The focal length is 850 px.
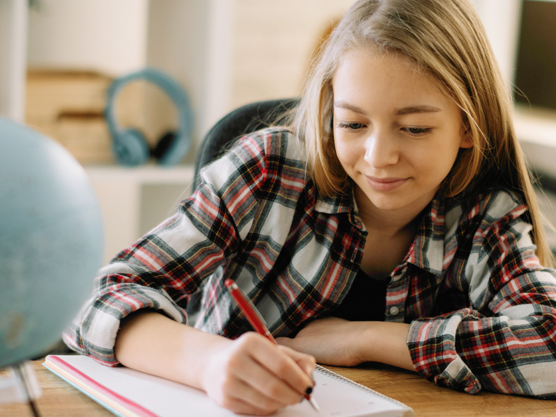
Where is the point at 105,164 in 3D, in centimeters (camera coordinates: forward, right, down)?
(228, -45, -11)

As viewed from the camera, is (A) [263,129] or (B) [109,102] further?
(B) [109,102]

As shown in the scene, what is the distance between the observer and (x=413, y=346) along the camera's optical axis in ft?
3.04

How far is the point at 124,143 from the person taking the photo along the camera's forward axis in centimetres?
225

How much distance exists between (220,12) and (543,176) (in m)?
1.55

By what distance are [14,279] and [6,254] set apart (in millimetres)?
19

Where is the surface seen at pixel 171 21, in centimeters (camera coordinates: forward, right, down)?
(239, -29, -52)

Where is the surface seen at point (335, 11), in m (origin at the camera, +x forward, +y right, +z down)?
(3.14, 0.21, -0.73)

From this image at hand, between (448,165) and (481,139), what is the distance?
8 centimetres

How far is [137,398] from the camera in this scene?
0.78 meters

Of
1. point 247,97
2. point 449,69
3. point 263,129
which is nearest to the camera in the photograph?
point 449,69

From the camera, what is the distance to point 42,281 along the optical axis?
2.04ft

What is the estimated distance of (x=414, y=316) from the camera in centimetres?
113

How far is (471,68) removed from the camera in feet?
3.41

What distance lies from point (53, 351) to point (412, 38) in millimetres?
1271

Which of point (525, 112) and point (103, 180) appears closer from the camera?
point (103, 180)

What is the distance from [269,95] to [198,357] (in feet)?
7.70

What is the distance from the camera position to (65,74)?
2.24 metres

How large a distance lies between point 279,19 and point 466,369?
2348 millimetres

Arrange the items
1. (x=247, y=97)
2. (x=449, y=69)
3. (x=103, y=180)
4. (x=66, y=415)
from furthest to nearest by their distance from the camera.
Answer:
(x=247, y=97) > (x=103, y=180) > (x=449, y=69) > (x=66, y=415)

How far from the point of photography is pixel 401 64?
38.4 inches

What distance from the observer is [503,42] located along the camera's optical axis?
11.7 feet

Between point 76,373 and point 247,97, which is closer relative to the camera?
point 76,373
